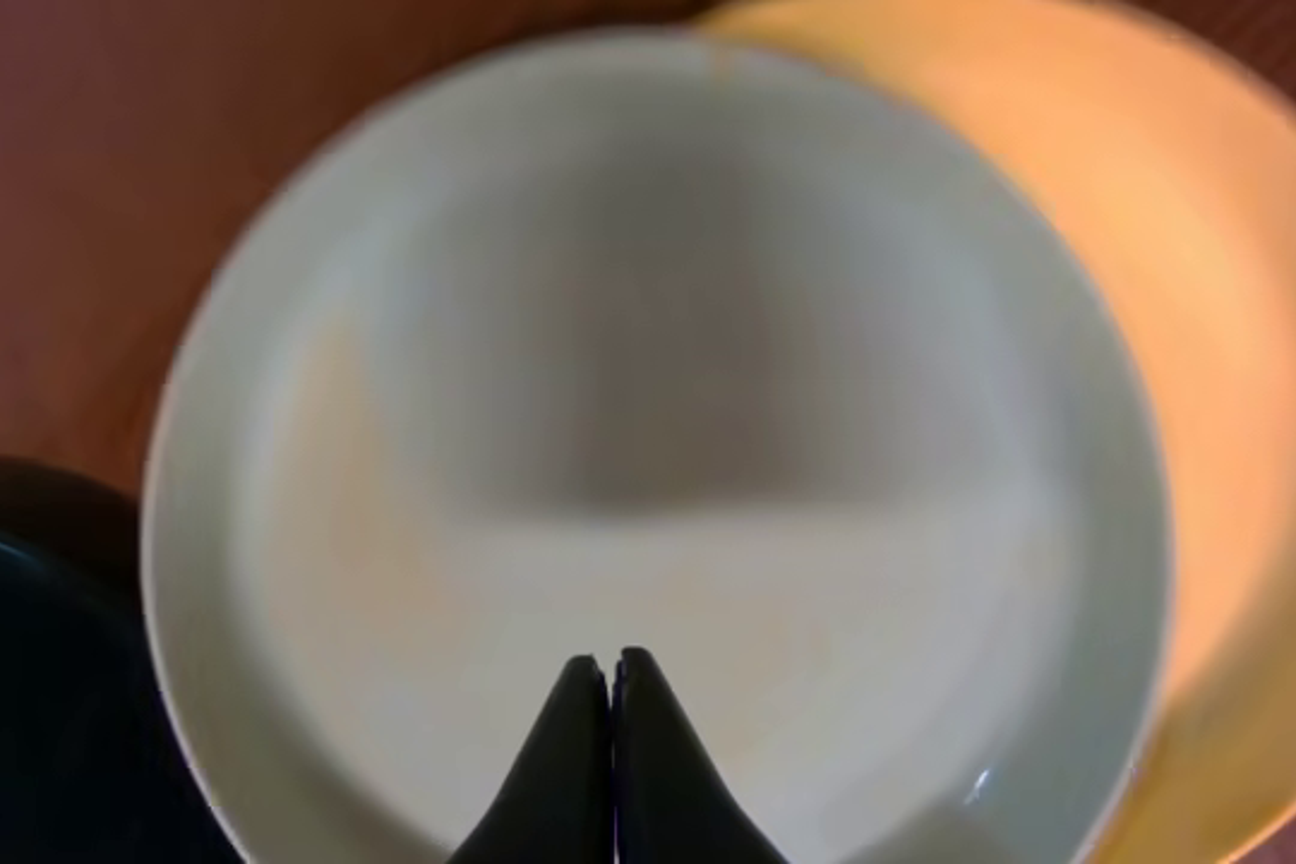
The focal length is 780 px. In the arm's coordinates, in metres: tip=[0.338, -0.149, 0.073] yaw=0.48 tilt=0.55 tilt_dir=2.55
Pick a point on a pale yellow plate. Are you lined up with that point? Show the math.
Pale yellow plate: at (1184, 286)
Spot straight below the gripper: (691, 603)
Gap right in the image ≈ 0.095 m
Gap up in the image ≈ 0.065 m
Image right, in the arm's axes = (cos(yaw), sin(yaw)) = (cos(0.48), sin(0.48)) = (0.887, 0.462)
Image up, in the arm's axes = (-sin(yaw), cos(yaw)) = (-0.462, 0.887)
Move = gap right × image right + gap up × image up = 0.095 × (0.887, 0.462) + 0.065 × (-0.462, 0.887) = (0.054, 0.102) m
Target = tip + move = (0.338, -0.149) + (0.054, 0.102) = (0.392, -0.047) m
Distance to move = √(0.054² + 0.102²) = 0.115 m
Lined up (within 0.02 m)? 0.115 ≥ 0.02, so no
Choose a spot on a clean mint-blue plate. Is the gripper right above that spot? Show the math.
Clean mint-blue plate: at (644, 382)
Spot straight below the gripper: (691, 603)
Gap right in the image ≈ -0.009 m
Gap up in the image ≈ 0.049 m
Image right, in the arm's axes = (cos(yaw), sin(yaw)) = (cos(0.48), sin(0.48)) = (0.887, 0.462)
Image up, in the arm's axes = (-sin(yaw), cos(yaw)) = (-0.462, 0.887)
Move = gap right × image right + gap up × image up = -0.009 × (0.887, 0.462) + 0.049 × (-0.462, 0.887) = (-0.031, 0.039) m
Target = tip + move = (0.338, -0.149) + (-0.031, 0.039) = (0.307, -0.110) m
Distance to move = √((-0.031)² + 0.039²) = 0.050 m
Lined up (within 0.02 m)? 0.050 ≥ 0.02, so no
